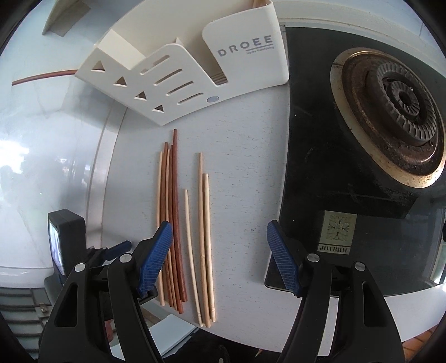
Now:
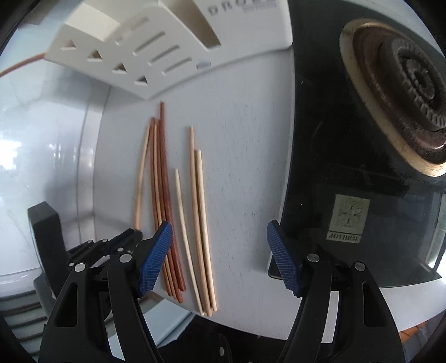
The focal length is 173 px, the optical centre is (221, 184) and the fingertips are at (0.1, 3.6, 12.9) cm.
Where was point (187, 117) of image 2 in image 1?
[197, 144]
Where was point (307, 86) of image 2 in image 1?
[300, 115]
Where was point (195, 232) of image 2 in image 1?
[200, 245]
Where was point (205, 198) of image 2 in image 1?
[210, 215]
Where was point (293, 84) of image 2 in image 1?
[288, 115]
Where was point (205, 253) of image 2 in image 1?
[207, 265]
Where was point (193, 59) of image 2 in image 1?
[204, 94]
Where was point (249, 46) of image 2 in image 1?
[251, 83]
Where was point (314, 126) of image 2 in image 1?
[305, 151]
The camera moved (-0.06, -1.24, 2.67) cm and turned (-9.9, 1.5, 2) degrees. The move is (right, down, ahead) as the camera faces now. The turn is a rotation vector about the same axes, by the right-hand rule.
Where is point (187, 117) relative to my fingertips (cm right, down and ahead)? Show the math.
Same point in image 1: (197, 144)
Lens distortion: small
With the camera's turn undone = (197, 144) rotated by (9.9, -1.5, -2) degrees = (189, 112)
Shift in y = 112 - 117 = -5 px, too small to triangulate
Depth: about 19.7 cm
Right of the camera: about -4.2 cm
Down from the camera: about -8.2 cm
From the fingertips = (right, down, depth) - fingertips = (-4.2, -8.2, 19.7) - (0.1, 3.6, 12.9) = (-4.3, -11.8, 6.8) cm
Would the fingertips close on that exact spot? no
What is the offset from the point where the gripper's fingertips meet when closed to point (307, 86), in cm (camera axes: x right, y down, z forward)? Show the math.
Same point in image 1: (300, 115)
Lens distortion: too large to triangulate
Depth: about 13.4 cm
Right of the camera: about 8.3 cm
Down from the camera: about -9.5 cm
From the fingertips = (right, down, depth) - fingertips = (8.3, -9.5, 13.4) - (0.1, 3.6, 12.9) = (8.2, -13.1, 0.5) cm
Would the fingertips close on that exact spot? no
